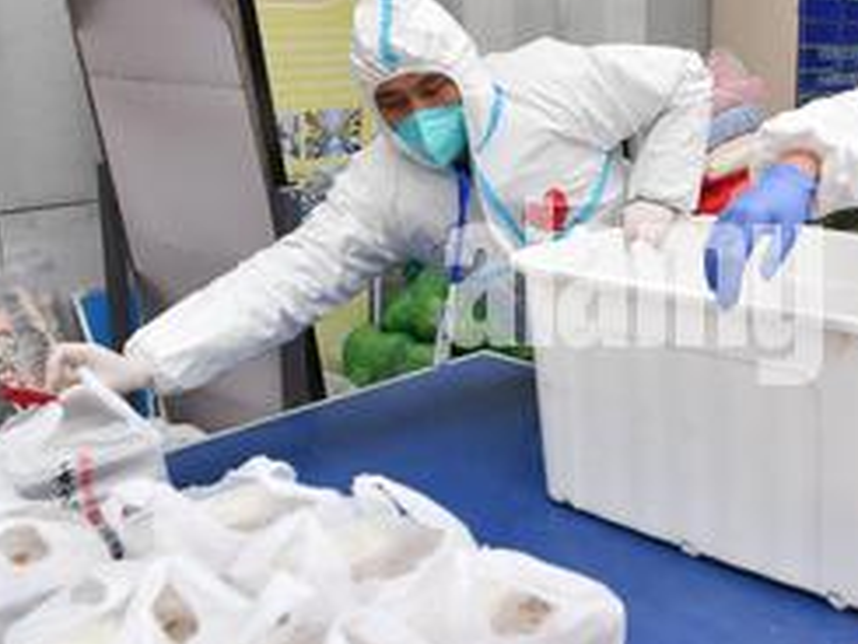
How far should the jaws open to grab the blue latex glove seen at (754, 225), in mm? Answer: A grasp on the blue latex glove seen at (754, 225) requires a jaw opening of about 83mm.
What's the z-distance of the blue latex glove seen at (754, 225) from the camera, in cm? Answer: The estimated depth of the blue latex glove seen at (754, 225) from the camera is 170.8cm.
